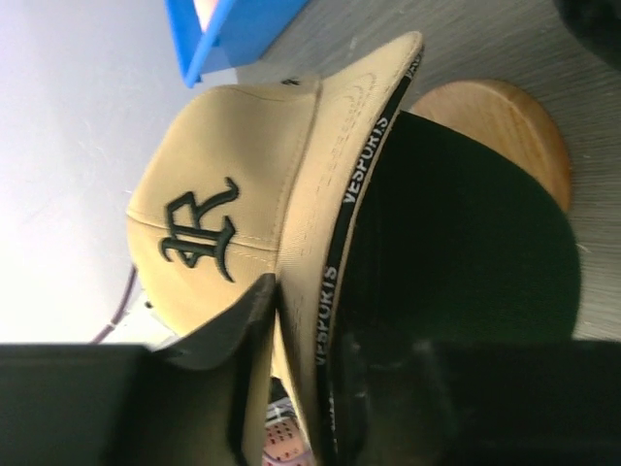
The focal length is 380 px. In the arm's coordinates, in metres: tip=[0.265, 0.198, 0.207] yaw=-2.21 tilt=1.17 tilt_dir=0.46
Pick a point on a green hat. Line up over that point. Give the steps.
Green hat: at (456, 253)
Spot straight below the gripper: (598, 207)
Offset right in the picture ~ 0.024 m (measured parallel to the ground, though from here the point appears left of the landing spot)
Offset up in the picture ~ 0.013 m (measured parallel to the ground, though from here the point appears below the landing spot)
Picture right, in the arm's axes = (cos(yaw), sin(yaw)) = (cos(-2.21), sin(-2.21)) = (-0.597, -0.803)
Picture up, in the arm's axes = (-sin(yaw), cos(yaw)) = (0.803, -0.597)
Move = offset right * picture right + offset up * picture up = 0.024 * (-0.597, -0.803) + 0.013 * (0.803, -0.597) = (-0.004, -0.027) m
Goal = tip + move = (0.265, 0.198) + (-0.004, -0.027) = (0.261, 0.171) m
Length of the move = sqrt((-0.004)**2 + (-0.027)**2) = 0.027 m
Already lined up (within 0.02 m)? 0.027 >= 0.02, so no
